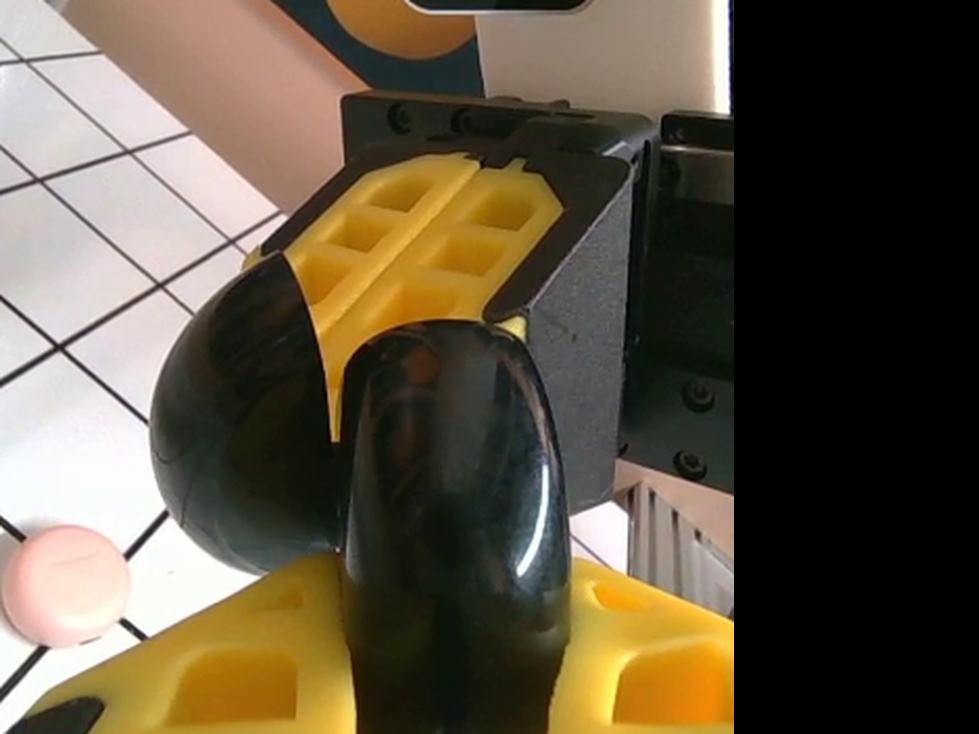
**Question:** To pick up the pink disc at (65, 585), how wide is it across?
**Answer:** 0.046 m

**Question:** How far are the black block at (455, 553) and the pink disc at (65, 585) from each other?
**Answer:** 0.311 m

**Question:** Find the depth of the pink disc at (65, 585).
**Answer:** 0.322 m

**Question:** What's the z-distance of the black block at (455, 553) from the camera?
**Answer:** 0.064 m

